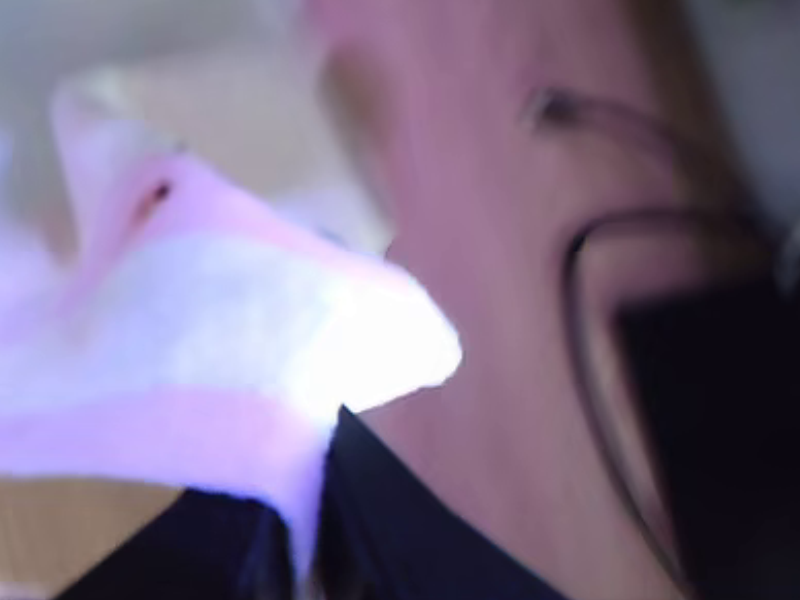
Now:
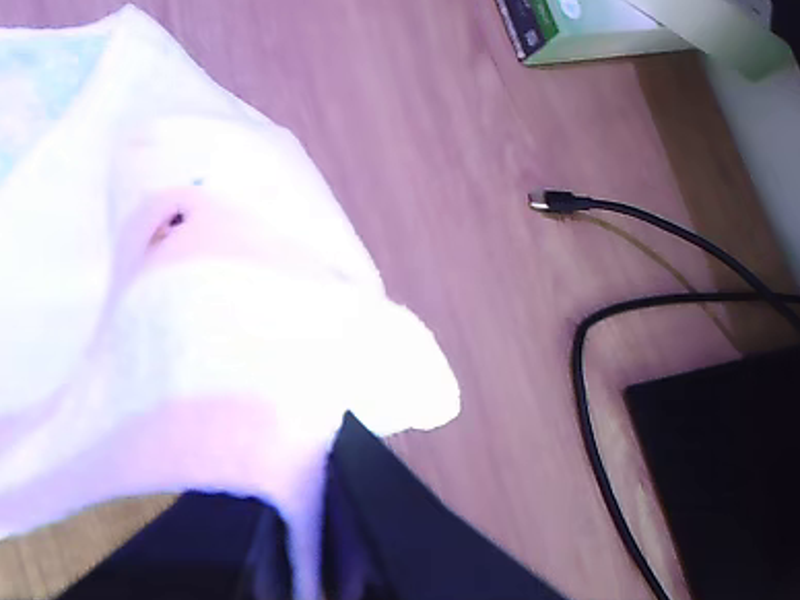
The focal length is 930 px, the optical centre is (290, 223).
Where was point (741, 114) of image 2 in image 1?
[715, 34]
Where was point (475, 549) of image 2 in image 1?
on the gripper
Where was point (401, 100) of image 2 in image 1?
out of view
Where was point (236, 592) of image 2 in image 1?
on the gripper
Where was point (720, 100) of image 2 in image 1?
[694, 18]
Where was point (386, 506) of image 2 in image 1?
on the gripper
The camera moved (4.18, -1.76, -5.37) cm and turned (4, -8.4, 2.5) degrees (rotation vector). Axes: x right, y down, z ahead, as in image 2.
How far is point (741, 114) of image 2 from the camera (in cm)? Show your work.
Match in image 1: (715, 34)
Lens distortion: small
Without the rotation = (715, 34) rotated by (-4, 8.4, -2.5) degrees = (878, 66)
Disparity in x = 878 - 741 = 137 px
Pixels from centre = 878 - 290 = 588 px
Depth = (focal length * move right - pixels from centre * move ahead) / disparity = (930 * 4.18 - 588 * (-5.37)) / 137 = (3887.4 - (-3157.56)) / 137 = 7044.96 / 137 = 51.4 cm
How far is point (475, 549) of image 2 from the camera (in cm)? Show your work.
Match in image 1: it moves with the camera, so can't triangulate
Depth by eye ≈ 8.7 cm
